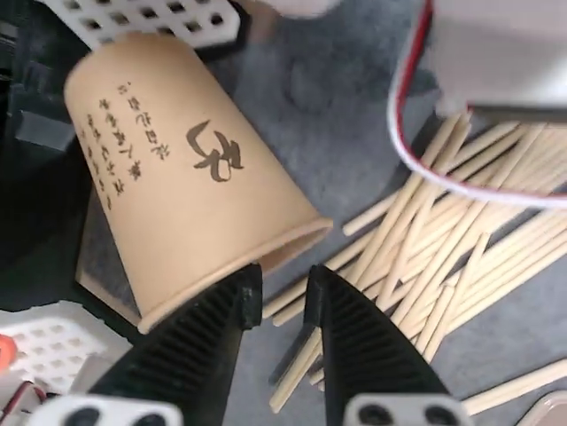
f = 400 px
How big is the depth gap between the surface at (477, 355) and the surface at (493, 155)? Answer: 4.4 centimetres
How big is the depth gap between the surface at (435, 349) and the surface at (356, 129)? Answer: 4.2 centimetres
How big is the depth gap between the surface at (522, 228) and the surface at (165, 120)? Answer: 9.3 centimetres
